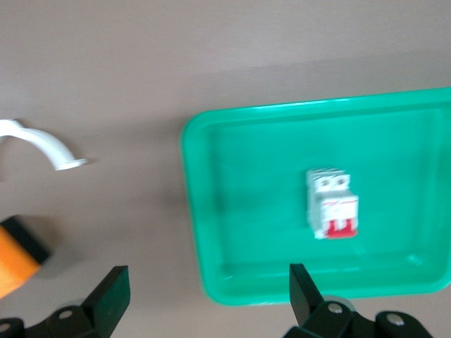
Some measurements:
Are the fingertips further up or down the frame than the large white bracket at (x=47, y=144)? down
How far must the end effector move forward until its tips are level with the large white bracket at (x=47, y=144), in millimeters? 174 mm
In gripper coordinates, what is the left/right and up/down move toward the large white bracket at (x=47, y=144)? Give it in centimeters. 20 cm left; 7 cm up
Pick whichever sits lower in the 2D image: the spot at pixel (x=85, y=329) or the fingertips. the spot at pixel (x=85, y=329)
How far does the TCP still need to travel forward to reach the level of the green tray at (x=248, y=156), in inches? 7 in
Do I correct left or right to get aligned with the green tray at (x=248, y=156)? right
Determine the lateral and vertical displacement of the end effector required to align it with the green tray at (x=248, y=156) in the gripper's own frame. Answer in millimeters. 38 mm right; 56 mm up
